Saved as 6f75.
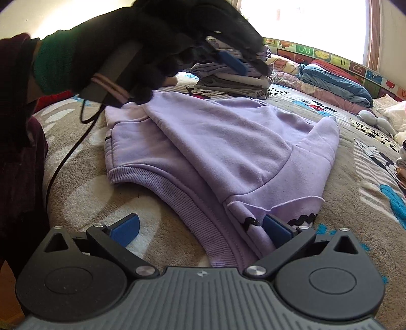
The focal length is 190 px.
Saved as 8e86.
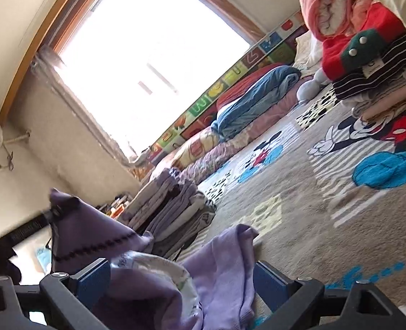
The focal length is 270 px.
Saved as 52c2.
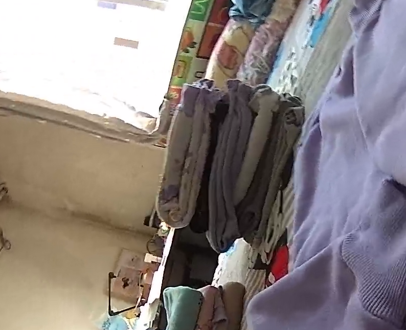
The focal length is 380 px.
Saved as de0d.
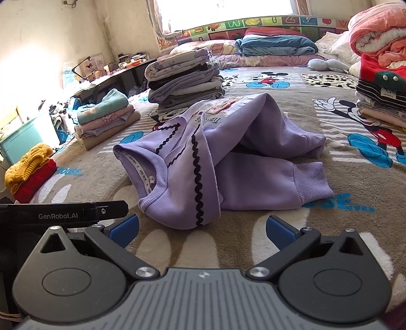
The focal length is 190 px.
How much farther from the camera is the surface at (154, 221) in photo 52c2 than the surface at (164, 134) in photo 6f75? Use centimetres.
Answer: 224.1 cm
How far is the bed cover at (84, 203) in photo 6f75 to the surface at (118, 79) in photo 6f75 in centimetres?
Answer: 12.0 cm
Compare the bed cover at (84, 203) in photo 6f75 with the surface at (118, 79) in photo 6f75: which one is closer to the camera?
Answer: the surface at (118, 79) in photo 6f75
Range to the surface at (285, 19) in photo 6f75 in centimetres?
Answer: 126.2 cm
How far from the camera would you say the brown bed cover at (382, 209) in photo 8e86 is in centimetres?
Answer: 23.6 cm
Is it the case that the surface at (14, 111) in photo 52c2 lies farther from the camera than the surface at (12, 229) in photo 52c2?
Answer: nope
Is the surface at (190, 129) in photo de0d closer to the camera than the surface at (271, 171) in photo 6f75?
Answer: nope
